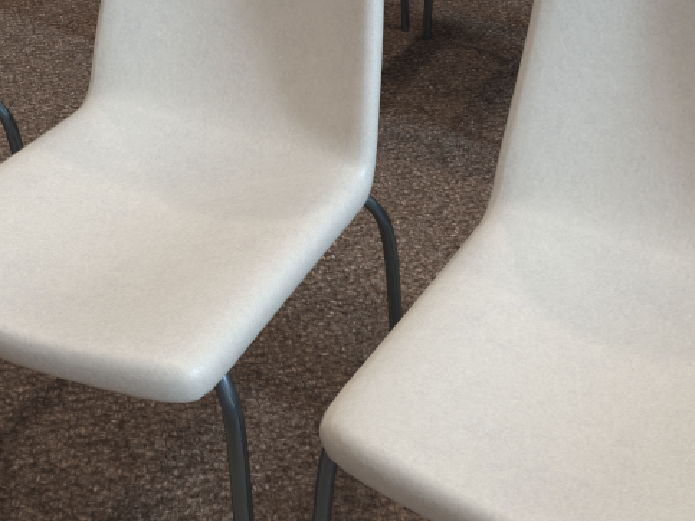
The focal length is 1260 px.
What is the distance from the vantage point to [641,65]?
1.42 meters

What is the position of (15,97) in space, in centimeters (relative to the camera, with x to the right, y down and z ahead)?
(-72, -35, 272)

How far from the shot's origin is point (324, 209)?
1522mm

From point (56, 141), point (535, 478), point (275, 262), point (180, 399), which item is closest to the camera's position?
point (535, 478)

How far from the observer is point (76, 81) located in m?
2.78

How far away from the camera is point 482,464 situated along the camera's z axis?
1.21 m

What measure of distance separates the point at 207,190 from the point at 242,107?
0.47ft

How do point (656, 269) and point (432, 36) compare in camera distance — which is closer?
point (656, 269)

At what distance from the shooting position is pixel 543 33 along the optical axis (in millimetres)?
1423

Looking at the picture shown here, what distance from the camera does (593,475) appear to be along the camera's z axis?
121cm

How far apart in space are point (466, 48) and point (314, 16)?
54.7 inches

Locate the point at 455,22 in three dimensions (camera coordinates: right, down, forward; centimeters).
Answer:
(26, -57, 303)

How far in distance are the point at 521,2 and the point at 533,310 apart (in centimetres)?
189

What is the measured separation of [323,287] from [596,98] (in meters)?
0.84

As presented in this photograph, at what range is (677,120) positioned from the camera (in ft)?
4.69

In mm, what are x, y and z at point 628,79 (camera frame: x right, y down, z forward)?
(322, -203, 1431)

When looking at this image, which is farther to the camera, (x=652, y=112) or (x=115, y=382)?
(x=652, y=112)

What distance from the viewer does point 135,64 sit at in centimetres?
170

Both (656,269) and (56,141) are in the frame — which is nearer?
(656,269)

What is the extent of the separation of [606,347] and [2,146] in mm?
1573

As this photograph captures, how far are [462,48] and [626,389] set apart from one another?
68.0 inches

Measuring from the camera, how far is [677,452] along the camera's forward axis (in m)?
1.22

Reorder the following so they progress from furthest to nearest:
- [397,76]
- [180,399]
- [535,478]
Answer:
1. [397,76]
2. [180,399]
3. [535,478]
